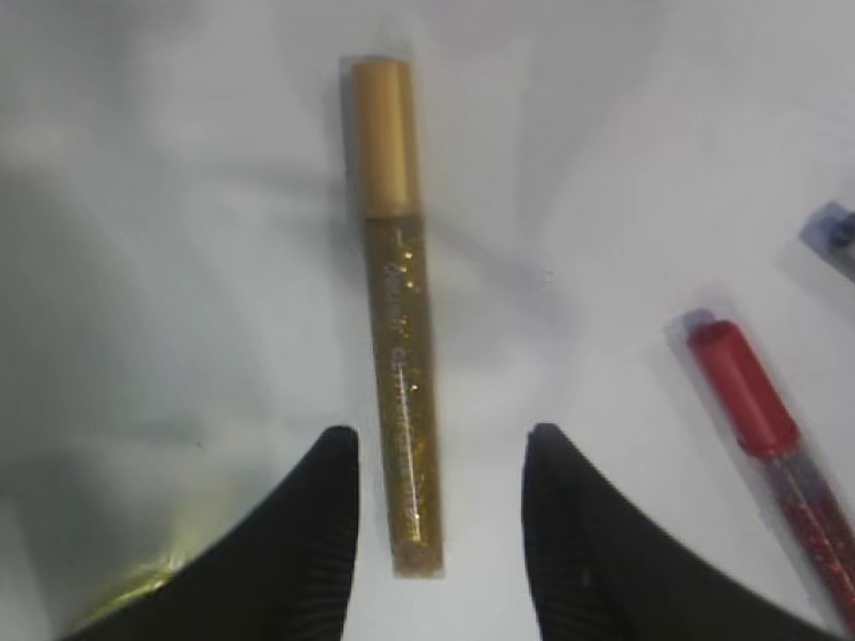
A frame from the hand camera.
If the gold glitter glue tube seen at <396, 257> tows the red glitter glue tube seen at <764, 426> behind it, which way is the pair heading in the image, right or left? left
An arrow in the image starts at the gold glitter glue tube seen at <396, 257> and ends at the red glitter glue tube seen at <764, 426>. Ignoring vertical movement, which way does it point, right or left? right
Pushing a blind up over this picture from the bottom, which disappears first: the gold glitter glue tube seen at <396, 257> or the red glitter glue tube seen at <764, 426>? the red glitter glue tube
